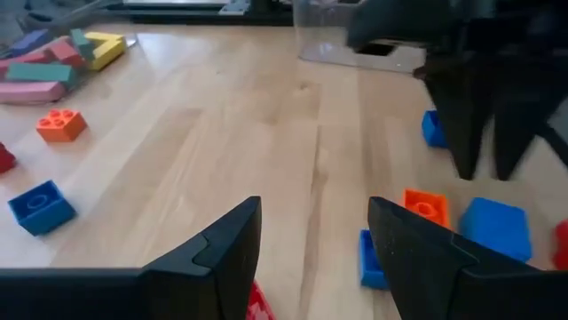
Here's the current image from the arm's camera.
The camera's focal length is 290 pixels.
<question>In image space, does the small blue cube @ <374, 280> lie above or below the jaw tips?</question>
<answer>The small blue cube @ <374, 280> appears below the jaw tips in the photo.</answer>
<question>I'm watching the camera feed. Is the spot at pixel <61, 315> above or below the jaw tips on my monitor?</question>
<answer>The spot at pixel <61, 315> appears below the jaw tips in the photo.</answer>
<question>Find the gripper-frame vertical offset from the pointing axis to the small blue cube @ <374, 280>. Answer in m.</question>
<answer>The gripper should go 0.08 metres down.</answer>
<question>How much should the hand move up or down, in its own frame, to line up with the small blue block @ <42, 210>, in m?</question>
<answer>The gripper should go 0.05 metres down.</answer>
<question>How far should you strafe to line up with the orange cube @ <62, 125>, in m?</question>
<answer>For the orange cube @ <62, 125>: 0.25 metres left.</answer>
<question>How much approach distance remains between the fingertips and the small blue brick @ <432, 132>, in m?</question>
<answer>About 0.18 metres.</answer>
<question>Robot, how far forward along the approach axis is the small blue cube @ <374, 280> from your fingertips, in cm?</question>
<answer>Looks like 5 centimetres.</answer>
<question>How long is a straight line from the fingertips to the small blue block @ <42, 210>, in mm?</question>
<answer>My estimate: 226 millimetres.</answer>
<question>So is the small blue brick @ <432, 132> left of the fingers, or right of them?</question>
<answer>Confirmed: right.</answer>
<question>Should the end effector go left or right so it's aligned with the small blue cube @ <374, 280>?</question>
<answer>Right, I think.</answer>
